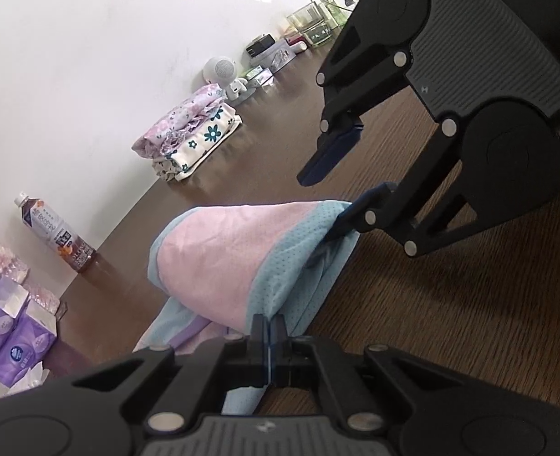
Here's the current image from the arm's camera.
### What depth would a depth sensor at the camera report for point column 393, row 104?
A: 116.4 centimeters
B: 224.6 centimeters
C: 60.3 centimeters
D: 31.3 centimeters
D

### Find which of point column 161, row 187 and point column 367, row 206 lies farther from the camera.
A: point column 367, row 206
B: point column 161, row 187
B

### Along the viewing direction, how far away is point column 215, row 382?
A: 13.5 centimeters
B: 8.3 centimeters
B

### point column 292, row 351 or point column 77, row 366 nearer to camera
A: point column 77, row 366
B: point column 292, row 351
B

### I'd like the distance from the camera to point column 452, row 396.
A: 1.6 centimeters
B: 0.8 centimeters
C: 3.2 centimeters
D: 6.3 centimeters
D

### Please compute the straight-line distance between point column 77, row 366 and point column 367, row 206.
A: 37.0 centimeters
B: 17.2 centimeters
A

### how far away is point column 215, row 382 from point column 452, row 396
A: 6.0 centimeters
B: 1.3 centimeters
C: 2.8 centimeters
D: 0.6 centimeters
A

